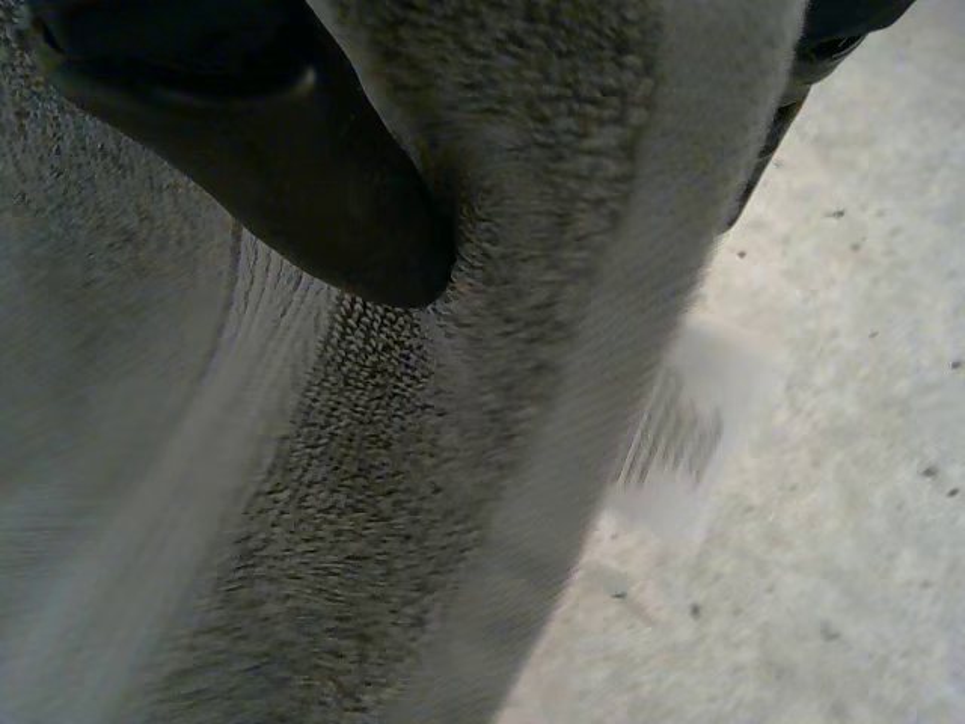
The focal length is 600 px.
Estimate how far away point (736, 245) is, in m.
0.598
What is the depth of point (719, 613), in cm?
49.1
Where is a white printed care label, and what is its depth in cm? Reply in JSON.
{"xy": [715, 377], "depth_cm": 55.9}
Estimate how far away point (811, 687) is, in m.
0.466
